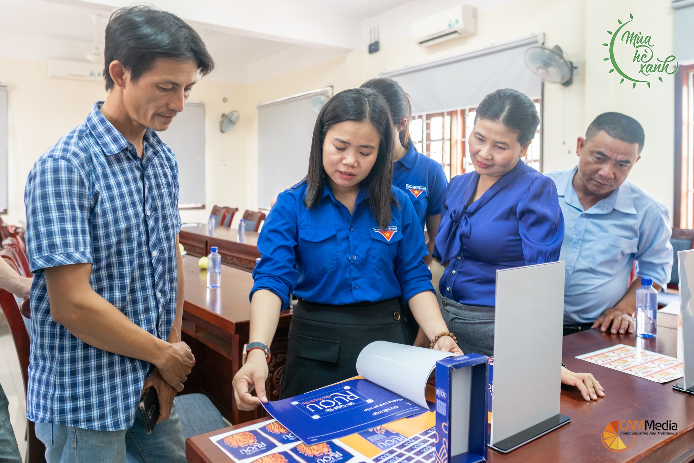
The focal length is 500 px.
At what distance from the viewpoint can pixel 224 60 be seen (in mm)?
8258

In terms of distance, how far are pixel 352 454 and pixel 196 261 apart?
2.86 m

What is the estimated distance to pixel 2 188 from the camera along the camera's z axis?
22.8ft

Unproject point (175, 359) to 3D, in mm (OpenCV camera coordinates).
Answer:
(-397, 296, 1156)

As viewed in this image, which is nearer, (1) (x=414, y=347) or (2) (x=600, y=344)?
(1) (x=414, y=347)

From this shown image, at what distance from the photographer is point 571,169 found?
1.96 m

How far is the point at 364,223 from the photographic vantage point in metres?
1.34

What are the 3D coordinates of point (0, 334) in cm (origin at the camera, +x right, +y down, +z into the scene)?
(-306, 91, 442)

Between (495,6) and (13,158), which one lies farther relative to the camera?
(13,158)

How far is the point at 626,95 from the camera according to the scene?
149 inches

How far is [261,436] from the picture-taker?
941 millimetres

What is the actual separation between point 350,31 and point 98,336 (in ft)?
19.4

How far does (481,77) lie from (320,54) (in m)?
2.90

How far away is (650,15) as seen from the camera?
3.48 metres

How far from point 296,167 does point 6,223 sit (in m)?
3.96

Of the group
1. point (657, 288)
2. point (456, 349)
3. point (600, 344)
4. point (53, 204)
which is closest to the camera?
point (53, 204)

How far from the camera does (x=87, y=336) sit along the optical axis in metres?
1.02

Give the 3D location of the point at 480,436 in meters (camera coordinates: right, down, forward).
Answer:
(0.23, 0.35, 0.87)

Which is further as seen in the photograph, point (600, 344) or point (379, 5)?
point (379, 5)

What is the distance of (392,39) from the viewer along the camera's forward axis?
595 centimetres

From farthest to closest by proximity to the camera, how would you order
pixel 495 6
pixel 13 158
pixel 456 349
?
pixel 13 158, pixel 495 6, pixel 456 349

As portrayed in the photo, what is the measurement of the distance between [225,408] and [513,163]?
195cm

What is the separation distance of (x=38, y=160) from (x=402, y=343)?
97 cm
